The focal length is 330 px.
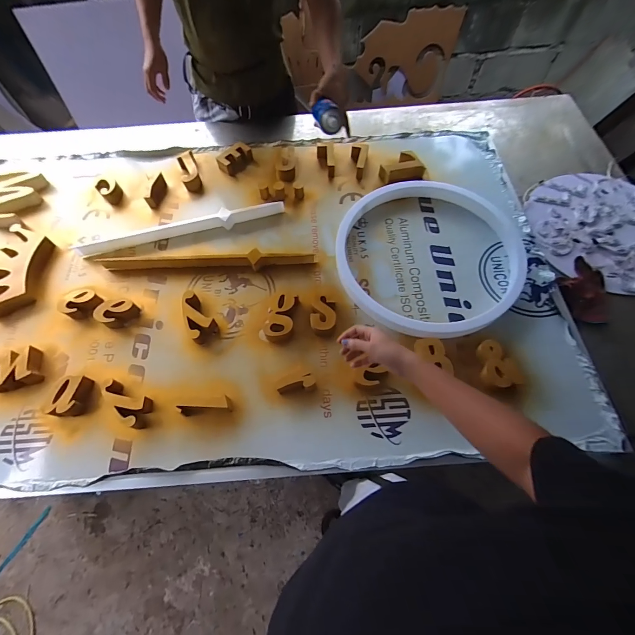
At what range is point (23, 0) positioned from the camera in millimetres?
1502

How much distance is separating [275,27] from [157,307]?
0.985m

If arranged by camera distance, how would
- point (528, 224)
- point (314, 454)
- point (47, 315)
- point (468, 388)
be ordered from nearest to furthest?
1. point (468, 388)
2. point (314, 454)
3. point (47, 315)
4. point (528, 224)

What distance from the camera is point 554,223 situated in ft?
3.519

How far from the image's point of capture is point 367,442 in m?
0.720

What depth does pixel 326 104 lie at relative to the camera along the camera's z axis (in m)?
0.831

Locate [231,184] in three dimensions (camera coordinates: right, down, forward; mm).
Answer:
(-301, -465, 1141)

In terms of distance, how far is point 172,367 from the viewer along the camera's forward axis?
2.643ft

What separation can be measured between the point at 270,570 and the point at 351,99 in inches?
94.68

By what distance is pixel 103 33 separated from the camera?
159.7cm

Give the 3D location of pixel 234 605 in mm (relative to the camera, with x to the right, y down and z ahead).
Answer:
(-312, 1076, 1224)

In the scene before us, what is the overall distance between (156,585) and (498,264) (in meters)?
1.688

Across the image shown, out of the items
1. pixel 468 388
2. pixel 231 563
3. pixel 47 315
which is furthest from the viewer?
pixel 231 563

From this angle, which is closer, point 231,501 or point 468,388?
point 468,388

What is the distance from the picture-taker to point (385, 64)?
1910 millimetres

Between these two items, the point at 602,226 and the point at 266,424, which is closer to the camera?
the point at 266,424

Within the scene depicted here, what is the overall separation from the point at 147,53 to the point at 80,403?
1.103 meters

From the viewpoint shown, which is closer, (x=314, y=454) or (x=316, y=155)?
(x=314, y=454)

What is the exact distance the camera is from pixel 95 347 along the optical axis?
839 mm

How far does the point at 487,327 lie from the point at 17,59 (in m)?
2.505

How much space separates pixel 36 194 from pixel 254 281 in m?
0.795

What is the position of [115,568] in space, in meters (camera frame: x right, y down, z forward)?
(-0.798, 0.991, 1.292)

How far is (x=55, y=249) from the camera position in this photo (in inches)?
38.63
